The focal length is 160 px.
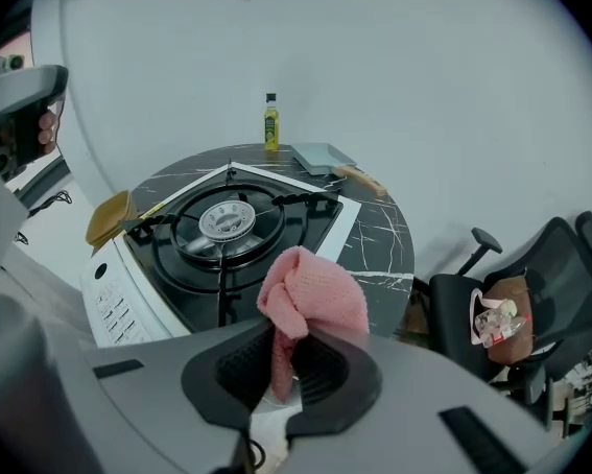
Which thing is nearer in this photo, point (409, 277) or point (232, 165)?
point (409, 277)

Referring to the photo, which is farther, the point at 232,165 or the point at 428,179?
the point at 428,179

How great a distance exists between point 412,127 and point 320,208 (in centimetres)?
68.7

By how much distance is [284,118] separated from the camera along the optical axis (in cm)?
78.3

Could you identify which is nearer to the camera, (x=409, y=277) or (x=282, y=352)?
(x=282, y=352)

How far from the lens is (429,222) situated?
684 mm

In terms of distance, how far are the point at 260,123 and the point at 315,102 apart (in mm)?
396

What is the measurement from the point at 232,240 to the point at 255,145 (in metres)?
0.61

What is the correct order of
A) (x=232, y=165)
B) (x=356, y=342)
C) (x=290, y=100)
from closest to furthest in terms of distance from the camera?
1. (x=356, y=342)
2. (x=232, y=165)
3. (x=290, y=100)

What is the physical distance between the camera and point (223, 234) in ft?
0.52

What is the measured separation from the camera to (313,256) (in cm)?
10.9

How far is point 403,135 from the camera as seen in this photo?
0.54m

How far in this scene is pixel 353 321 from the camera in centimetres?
9.9

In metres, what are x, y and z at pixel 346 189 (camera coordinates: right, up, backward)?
(0.133, 0.126, -0.400)

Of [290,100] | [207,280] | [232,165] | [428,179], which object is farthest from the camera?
[290,100]

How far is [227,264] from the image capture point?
13.1cm

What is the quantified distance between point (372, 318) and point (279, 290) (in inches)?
6.25

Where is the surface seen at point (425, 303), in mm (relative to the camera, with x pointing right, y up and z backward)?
(882, -443, -853)

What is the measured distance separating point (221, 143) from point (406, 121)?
96.7 cm

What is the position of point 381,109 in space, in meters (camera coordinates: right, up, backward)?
(0.366, 0.544, -0.520)

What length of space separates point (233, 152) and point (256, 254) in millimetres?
563

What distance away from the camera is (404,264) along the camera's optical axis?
0.817ft

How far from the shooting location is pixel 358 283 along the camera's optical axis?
0.724ft
